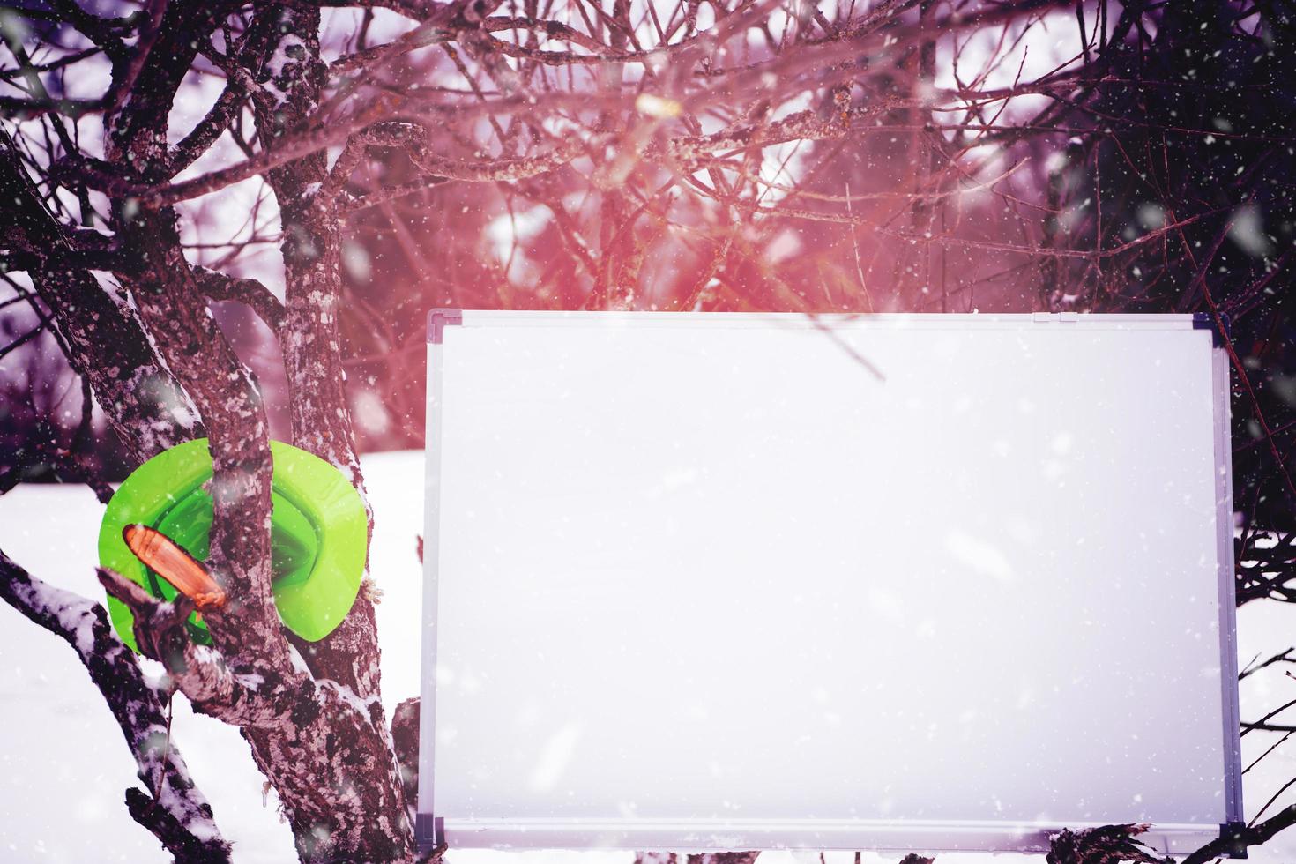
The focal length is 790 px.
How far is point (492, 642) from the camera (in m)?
0.955
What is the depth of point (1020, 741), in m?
0.951
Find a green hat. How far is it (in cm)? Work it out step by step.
Location: (295, 534)
Edge pixels: (104, 516), (366, 549)
Span in the image = √((366 - 104)² + (549 - 516)²) = 264 px
Physical span ≈ 30.0 cm
Distance from the camera = focal length × physical span / span in the image = 790 × 30.0 / 264 = 89.8 cm
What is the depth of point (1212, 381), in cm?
97.2
